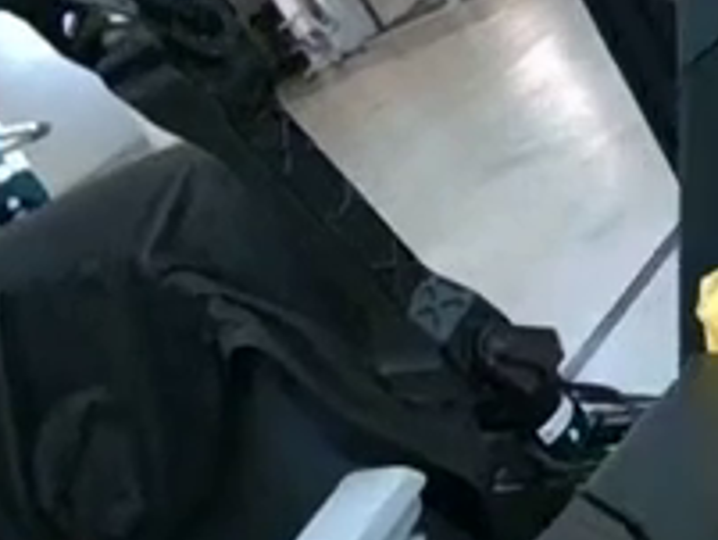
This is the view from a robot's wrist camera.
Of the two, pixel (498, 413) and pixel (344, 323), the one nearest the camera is pixel (498, 413).
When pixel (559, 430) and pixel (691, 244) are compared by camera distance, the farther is pixel (559, 430).
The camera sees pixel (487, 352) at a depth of 76.6cm.
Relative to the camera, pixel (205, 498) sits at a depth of 126.7cm.
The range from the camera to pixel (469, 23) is 542.3cm.
